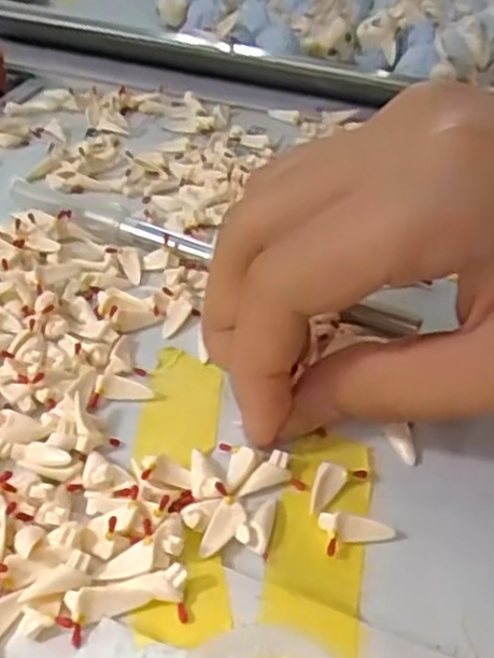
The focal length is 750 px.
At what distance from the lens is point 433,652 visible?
146mm

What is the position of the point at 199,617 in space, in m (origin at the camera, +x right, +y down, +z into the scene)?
(-0.009, 0.057, 0.144)

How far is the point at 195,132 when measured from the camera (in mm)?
330

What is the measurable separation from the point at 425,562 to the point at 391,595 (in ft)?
0.043

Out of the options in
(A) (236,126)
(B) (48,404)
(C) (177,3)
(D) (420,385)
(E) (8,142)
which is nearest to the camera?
(D) (420,385)

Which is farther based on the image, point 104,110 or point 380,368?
point 104,110

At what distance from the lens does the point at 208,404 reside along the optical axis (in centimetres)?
19.8

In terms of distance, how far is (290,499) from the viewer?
6.86 inches

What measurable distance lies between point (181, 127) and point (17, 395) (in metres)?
0.187

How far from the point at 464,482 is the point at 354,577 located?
4.3cm

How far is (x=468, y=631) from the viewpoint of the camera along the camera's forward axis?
154mm

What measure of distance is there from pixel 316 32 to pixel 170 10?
91mm

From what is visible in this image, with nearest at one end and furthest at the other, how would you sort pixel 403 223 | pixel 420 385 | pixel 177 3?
pixel 403 223 → pixel 420 385 → pixel 177 3

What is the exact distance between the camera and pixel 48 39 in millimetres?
389

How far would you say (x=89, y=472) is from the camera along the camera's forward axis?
6.53 inches

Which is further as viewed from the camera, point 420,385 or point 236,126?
point 236,126

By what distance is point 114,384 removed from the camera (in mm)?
195

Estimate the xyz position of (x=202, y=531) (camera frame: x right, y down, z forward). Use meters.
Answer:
(-0.010, 0.045, 0.162)

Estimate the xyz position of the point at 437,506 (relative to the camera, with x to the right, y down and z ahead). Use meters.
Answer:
(0.045, 0.042, 0.179)

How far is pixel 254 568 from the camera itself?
0.157 meters

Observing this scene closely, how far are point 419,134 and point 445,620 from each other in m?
0.097

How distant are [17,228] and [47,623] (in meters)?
0.146

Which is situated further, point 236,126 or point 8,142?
point 236,126
